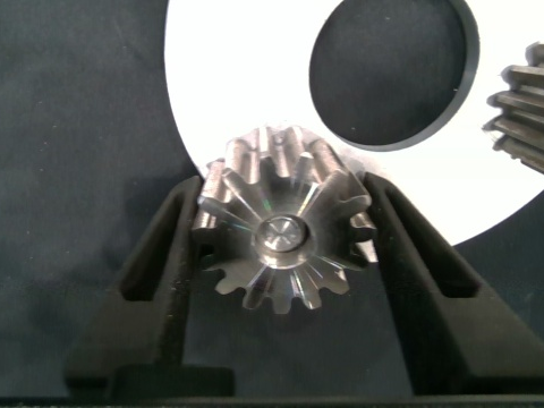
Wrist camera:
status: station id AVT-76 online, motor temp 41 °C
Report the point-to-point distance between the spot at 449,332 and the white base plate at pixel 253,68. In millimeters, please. 87
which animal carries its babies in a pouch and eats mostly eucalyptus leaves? that's the koala.
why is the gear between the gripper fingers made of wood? it isn't wood, it's shiny metal.
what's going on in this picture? a black gripper has a shiny metal gear between its fingers, above a dark surface with a white plate that has a round hole, and part of another gear shows at the right edge.
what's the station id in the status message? AVT-76
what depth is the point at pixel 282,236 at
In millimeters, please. 103
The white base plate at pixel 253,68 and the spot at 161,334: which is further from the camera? white base plate at pixel 253,68
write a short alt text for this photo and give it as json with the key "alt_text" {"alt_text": "a shiny metal gear between two black gripper fingers, with a white plate behind it"}
